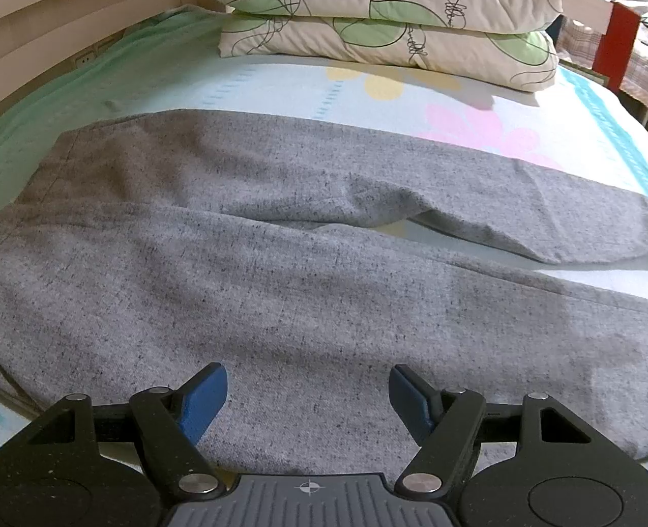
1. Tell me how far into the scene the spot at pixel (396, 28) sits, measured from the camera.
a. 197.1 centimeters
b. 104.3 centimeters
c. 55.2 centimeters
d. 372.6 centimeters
c. 55.2 centimeters
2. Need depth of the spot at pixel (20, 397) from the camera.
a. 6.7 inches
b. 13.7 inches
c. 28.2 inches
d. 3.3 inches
a. 6.7 inches
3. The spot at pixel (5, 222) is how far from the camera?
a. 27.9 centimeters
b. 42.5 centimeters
a. 27.9 centimeters
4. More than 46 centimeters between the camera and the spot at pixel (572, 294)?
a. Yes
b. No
b. No
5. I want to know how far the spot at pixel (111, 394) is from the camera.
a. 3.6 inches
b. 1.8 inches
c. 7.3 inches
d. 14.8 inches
c. 7.3 inches
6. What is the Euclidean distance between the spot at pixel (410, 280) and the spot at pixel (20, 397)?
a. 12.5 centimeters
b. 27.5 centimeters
b. 27.5 centimeters
